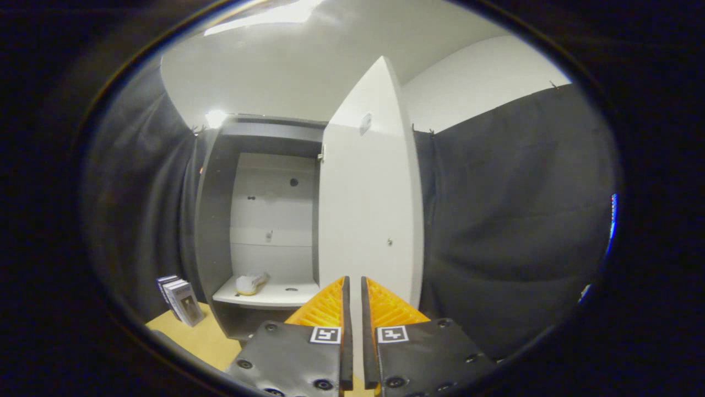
**What's the camera depth reading for the point at 460,278 (cm)?**
Approx. 74.3 centimetres.

**For this image, determine the depth of the point at 313,165. (Unit: cm)**
Approx. 72.3 centimetres.

**Would you say the point at 217,147 or the point at 464,136 is farther from the camera?**
The point at 464,136.

**distance camera the point at 288,161
(Unit: cm)**
Approx. 68.0 centimetres.

**Determine whether the point at 316,144 is positioned at a distance of less than 32 centimetres from the camera. (yes/no)**
No.

